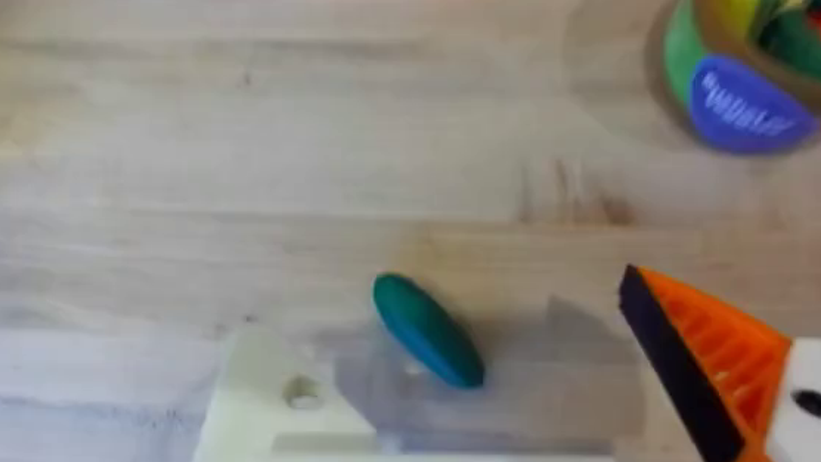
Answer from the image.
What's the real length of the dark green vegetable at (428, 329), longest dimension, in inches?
3.6 in
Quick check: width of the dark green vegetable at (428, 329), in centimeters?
3.6 cm
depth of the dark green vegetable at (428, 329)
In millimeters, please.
320 mm
